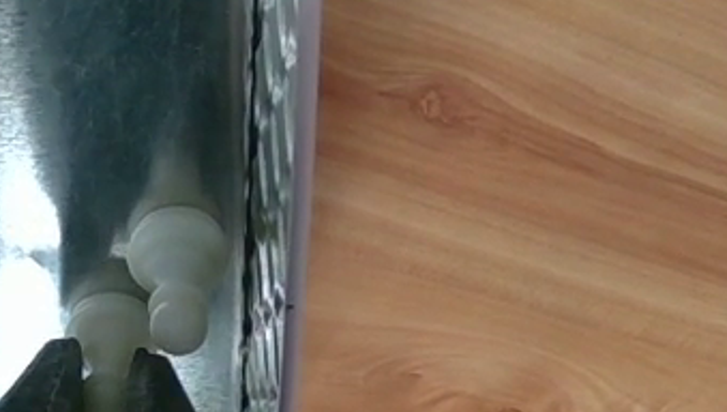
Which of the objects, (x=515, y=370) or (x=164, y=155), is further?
(x=515, y=370)

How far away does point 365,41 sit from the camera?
0.14m

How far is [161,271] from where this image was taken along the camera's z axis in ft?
0.46

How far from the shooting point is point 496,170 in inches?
6.07

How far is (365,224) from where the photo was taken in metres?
0.15

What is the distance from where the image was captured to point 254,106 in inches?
5.35

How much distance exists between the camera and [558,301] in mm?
172

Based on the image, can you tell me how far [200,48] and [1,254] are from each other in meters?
0.05

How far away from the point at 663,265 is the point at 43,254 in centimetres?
10.5

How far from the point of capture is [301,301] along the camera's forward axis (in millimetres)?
162

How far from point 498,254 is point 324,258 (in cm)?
2.9

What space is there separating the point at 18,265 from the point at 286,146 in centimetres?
4.9

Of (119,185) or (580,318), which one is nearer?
(119,185)

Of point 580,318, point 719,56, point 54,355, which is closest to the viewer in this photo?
point 54,355

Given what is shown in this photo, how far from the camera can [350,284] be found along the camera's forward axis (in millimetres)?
162

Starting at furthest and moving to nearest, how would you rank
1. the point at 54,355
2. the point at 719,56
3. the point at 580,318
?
the point at 580,318, the point at 719,56, the point at 54,355

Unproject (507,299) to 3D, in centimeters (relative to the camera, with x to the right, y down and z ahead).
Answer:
(2.4, 1.6, 16.9)

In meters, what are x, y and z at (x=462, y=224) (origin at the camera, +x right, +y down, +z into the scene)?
(0.015, 0.003, 0.159)

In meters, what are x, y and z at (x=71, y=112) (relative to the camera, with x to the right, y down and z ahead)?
(-0.042, -0.014, 0.130)

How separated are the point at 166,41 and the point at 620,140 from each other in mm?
73

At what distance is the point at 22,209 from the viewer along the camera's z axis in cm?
13.7

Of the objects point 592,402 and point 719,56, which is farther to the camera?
point 592,402

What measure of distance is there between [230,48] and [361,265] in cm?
4.7
